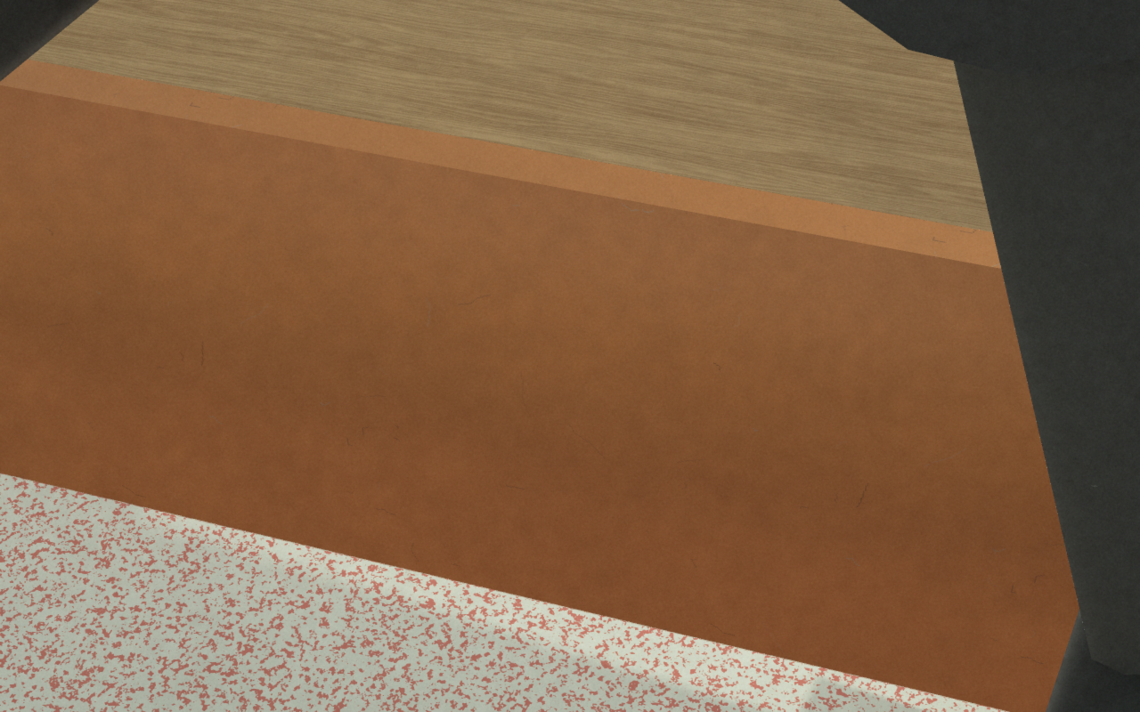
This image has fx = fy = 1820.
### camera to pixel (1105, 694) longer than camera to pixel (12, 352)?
No.

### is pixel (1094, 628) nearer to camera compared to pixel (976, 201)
Yes.

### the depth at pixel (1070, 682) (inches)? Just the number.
19.3

